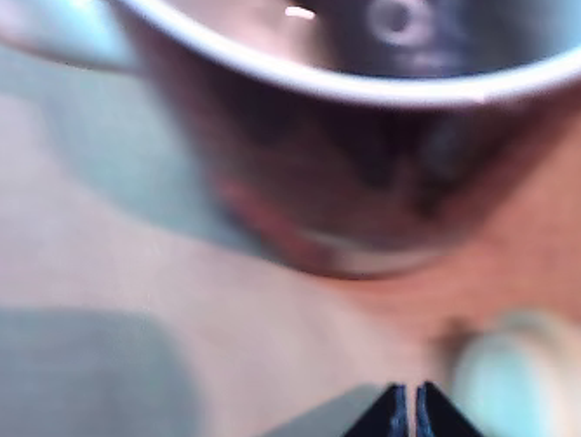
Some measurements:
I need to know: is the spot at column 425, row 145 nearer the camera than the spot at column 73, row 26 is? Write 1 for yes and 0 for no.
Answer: 1
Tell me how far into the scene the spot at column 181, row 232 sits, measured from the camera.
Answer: 15.3cm
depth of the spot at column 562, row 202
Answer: 15.5cm
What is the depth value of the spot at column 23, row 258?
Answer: 15.2cm
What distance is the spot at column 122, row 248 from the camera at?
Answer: 15.2cm
